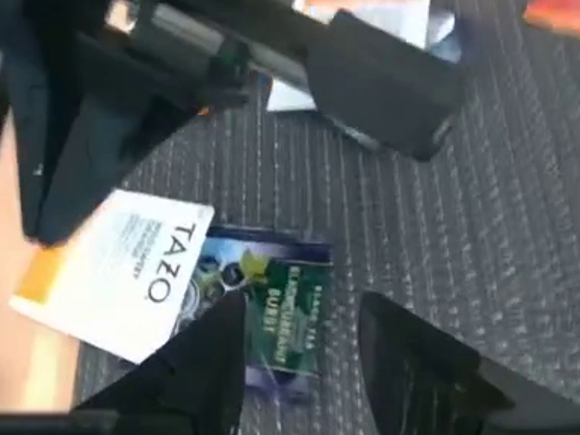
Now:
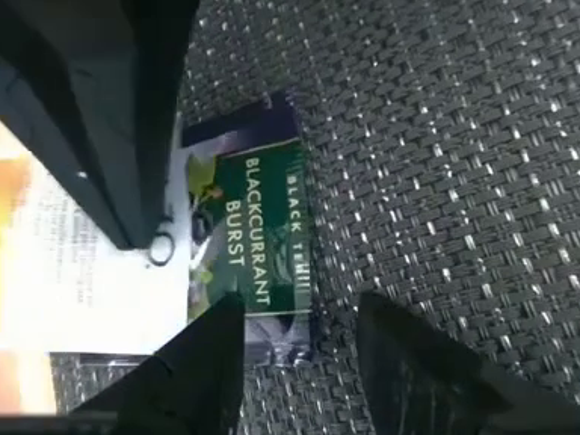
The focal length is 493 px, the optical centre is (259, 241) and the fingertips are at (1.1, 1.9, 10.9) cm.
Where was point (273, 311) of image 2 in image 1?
[284, 367]
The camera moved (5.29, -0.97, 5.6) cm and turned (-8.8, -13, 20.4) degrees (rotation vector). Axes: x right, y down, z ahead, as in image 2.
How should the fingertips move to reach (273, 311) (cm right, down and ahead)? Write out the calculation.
Same point in image 1: (284, 367)
Lens distortion: small
Without the rotation = (284, 367) rotated by (8.8, 13, -20.4) degrees = (426, 257)
Disparity in x = 426 - 273 = 153 px
Pixels from centre = 426 - 259 = 167 px
Depth = (focal length * move right - pixels from centre * move ahead) / disparity = (493 * 5.29 - 167 * 5.6) / 153 = (2607.97 - 935.2) / 153 = 1672.77 / 153 = 10.9 cm
Right of the camera = (x - centre x) * depth / focal length = (273 - 259) * 10.9 / 493 = 0.3 cm
Down from the camera = (y - centre y) * depth / focal length = (311 - 241) * 10.9 / 493 = 1.5 cm
Offset = (right, down, depth) - fingertips = (0.3, 1.5, 10.9) - (1.1, 1.9, 10.9) = (-0.8, -0.4, 0.0) cm
If I closed now, would that point be between the fingertips? yes
